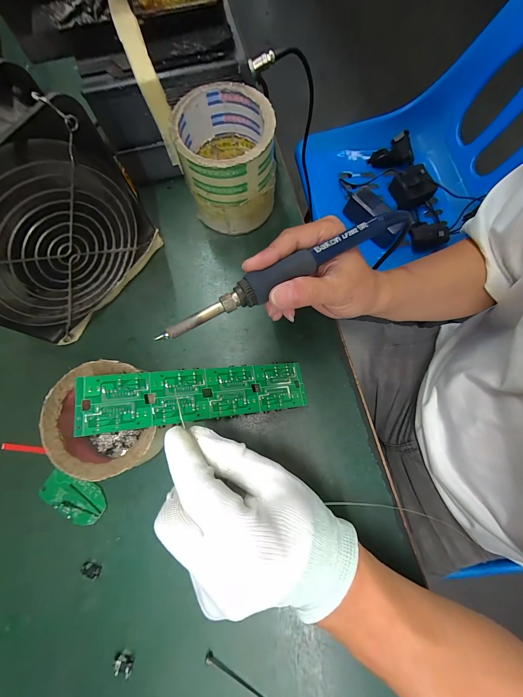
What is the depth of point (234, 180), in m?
0.234
